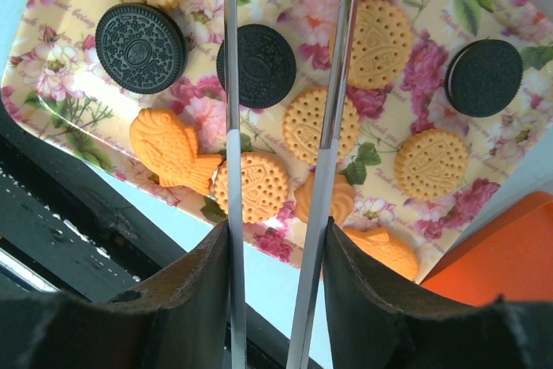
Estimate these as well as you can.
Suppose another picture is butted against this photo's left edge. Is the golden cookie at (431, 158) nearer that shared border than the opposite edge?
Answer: No.
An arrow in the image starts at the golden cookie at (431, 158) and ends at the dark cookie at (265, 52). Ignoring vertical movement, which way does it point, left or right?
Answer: Left.
